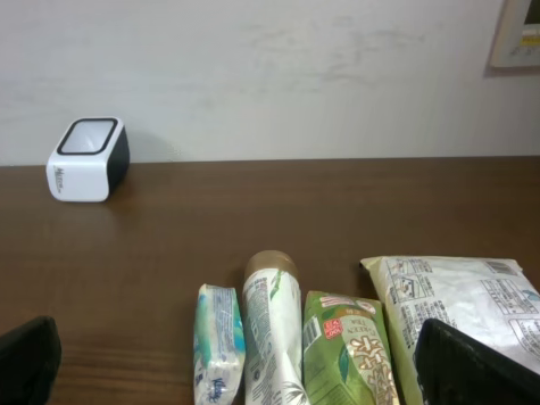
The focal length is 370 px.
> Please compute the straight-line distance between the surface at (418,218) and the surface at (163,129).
The distance from the surface at (418,218) to the surface at (163,129) is 41.0 cm.
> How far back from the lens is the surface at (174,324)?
Relative to the camera, the surface at (174,324) sits at a depth of 31.9 cm.
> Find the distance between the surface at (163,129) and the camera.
The depth of the surface at (163,129) is 60.3 cm.
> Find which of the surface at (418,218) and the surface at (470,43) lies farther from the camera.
Looking at the surface at (418,218) and the surface at (470,43), the one further back is the surface at (470,43).
